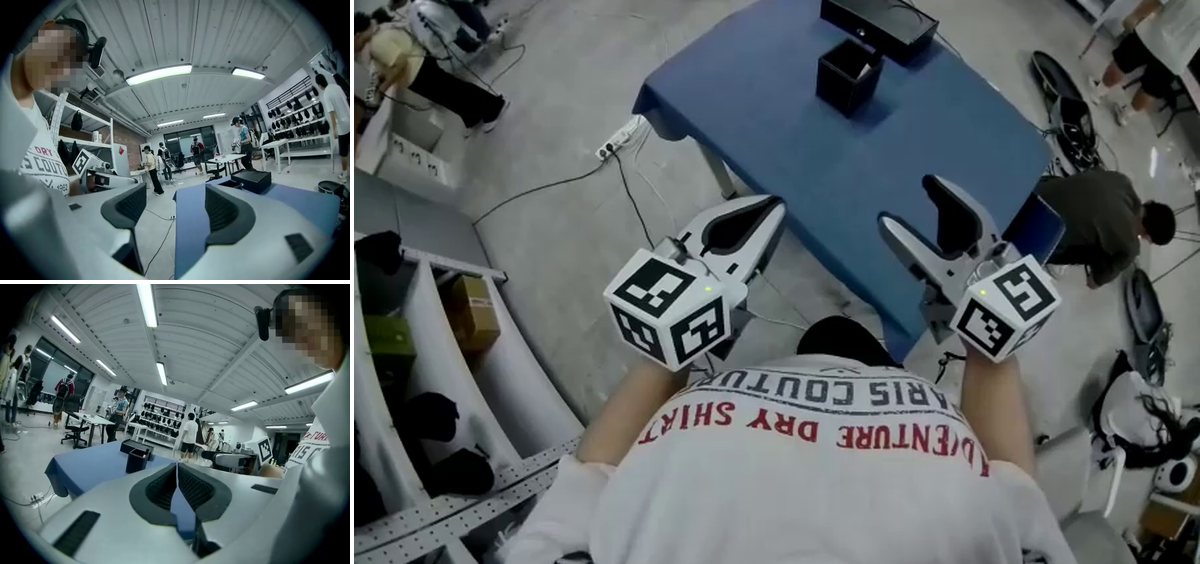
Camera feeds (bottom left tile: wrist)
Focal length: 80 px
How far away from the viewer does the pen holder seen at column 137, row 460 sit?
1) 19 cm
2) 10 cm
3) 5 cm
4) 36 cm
4

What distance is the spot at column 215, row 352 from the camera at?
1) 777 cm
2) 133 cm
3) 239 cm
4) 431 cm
2

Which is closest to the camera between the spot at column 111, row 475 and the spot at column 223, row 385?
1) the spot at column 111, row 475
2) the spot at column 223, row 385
1

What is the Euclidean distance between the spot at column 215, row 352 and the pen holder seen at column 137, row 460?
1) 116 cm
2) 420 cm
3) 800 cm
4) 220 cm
4

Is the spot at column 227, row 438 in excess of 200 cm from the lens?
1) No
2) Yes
2

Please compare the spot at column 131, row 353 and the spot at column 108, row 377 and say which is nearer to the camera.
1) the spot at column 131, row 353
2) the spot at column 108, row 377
1

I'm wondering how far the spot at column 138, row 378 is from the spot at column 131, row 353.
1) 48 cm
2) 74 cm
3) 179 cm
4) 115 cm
3

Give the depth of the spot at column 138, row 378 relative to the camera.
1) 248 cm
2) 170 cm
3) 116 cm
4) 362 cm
4

